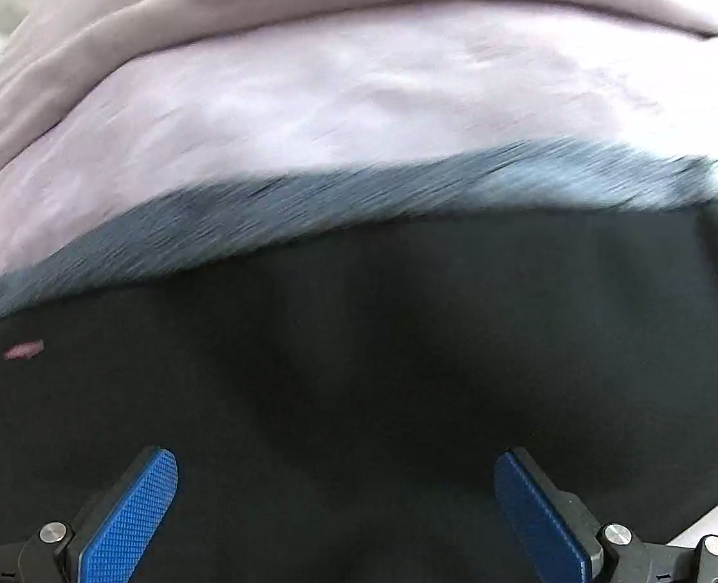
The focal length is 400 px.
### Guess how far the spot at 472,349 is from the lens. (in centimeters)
12.9cm or so.

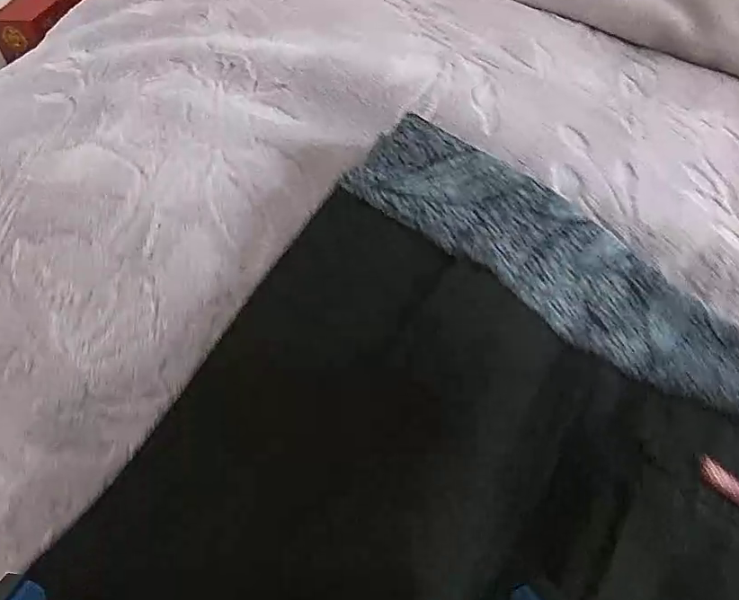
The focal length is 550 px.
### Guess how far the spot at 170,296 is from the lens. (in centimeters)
15.1cm or so.

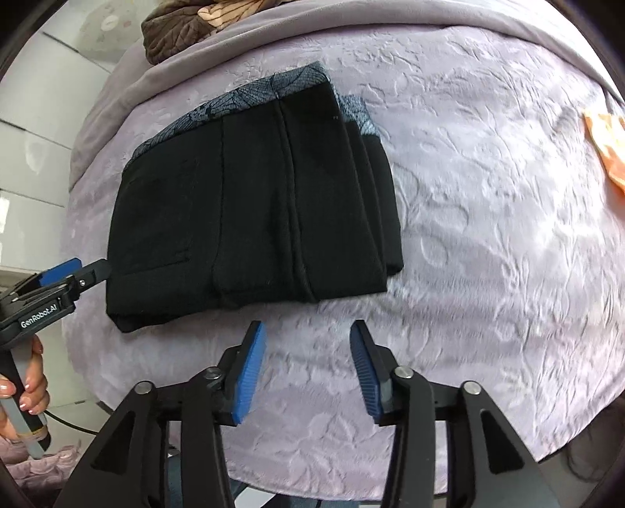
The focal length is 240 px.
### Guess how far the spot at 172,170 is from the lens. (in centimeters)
17.3cm or so.

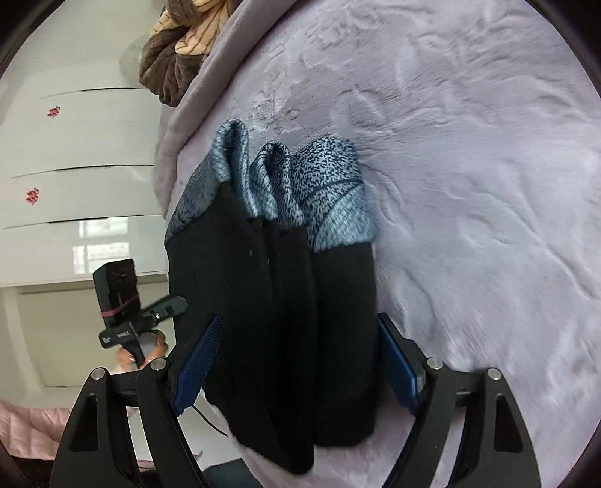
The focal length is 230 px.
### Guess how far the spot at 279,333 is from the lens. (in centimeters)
11.4cm or so.

